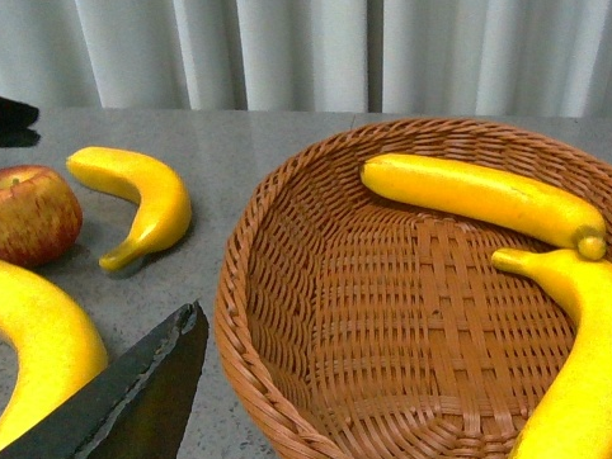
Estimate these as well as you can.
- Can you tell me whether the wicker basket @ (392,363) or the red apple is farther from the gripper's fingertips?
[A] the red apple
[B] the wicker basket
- [A] the red apple
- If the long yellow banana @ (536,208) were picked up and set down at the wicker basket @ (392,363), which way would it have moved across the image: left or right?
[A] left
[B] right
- [A] left
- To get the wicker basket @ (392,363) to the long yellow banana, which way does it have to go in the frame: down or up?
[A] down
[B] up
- [B] up
